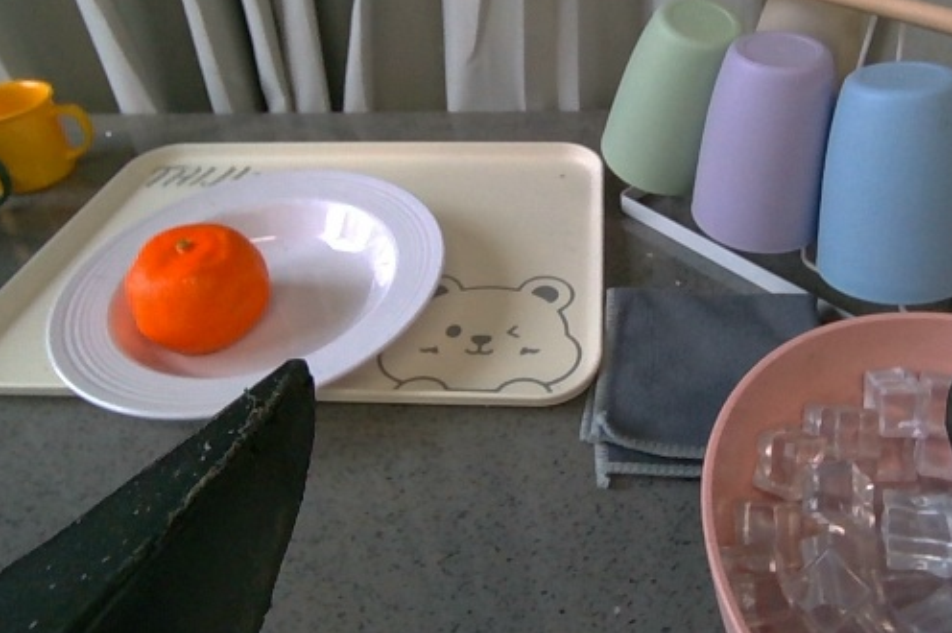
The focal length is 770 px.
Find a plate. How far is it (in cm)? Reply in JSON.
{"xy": [367, 265], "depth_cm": 47.8}
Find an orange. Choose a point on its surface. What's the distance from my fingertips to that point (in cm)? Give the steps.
Where the fingertips would meet: pixel (628, 385), depth ≈ 10.0 cm
Orange: pixel (196, 288), depth ≈ 40.0 cm
Forward = object depth - fingertip depth = 40.0 - 10.0 = 30.0 cm
Right of the fingertips ≈ -20.3 cm
Down from the fingertips ≈ 1.7 cm
Straight-line distance = √(forward² + right² + down²) = √(30.0² + (-20.3)² + 1.7²) = 36.3 cm
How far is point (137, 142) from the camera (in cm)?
66.1
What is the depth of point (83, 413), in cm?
39.9
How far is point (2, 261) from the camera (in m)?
0.523
